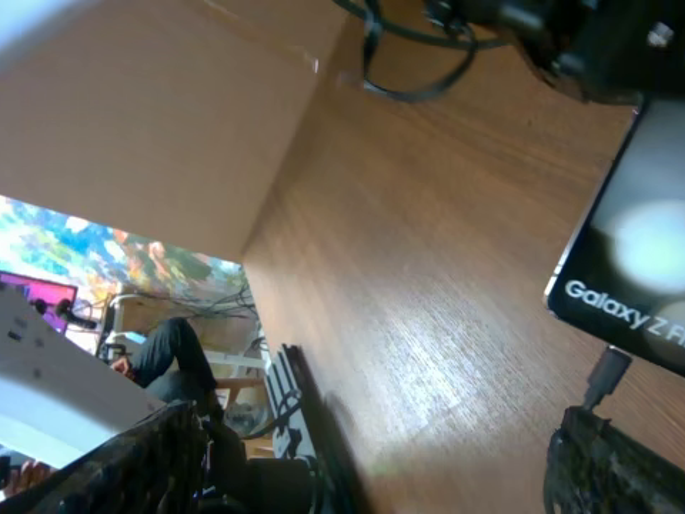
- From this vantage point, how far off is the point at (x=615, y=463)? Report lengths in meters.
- 0.068 m
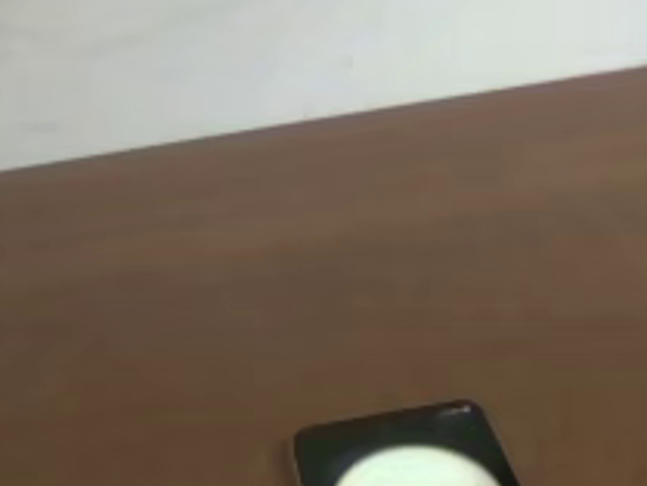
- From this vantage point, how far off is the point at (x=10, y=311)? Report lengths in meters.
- 0.470 m
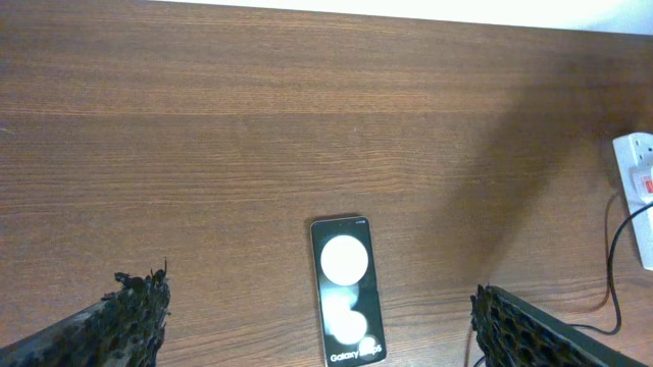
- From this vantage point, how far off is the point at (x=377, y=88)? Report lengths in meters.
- 0.447 m
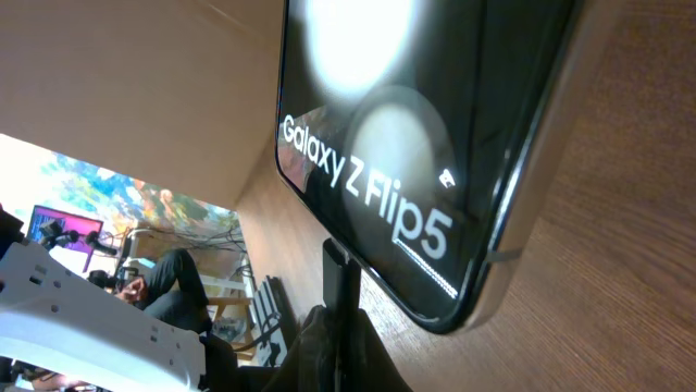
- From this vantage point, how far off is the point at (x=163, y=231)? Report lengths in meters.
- 2.401 m
